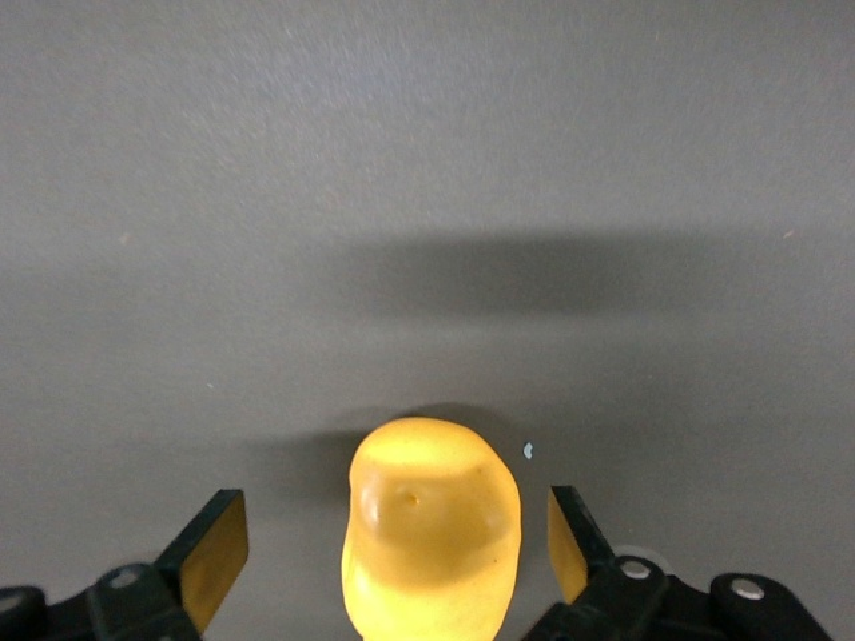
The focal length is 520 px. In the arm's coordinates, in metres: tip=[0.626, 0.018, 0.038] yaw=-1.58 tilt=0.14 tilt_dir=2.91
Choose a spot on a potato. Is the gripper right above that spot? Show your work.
Potato: pixel (430, 528)
Spot straight below the gripper: (399, 521)
Offset right in the image ≈ 0.010 m
Offset up in the image ≈ -0.001 m
Image right, in the arm's axes = (cos(yaw), sin(yaw)) = (cos(-1.58), sin(-1.58)) = (-0.009, -1.000)
Image up, in the arm's axes = (-sin(yaw), cos(yaw)) = (1.000, -0.009)
Move = offset right × image right + offset up × image up = 0.010 × (-0.009, -1.000) + (-0.001) × (1.000, -0.009) = (-0.001, -0.010) m
Goal = tip + move = (0.626, 0.018) + (-0.001, -0.010) = (0.625, 0.008) m
Length of the move = √((-0.001)² + (-0.010)²) = 0.010 m
Lined up (within 0.02 m)? 0.010 < 0.02, so yes
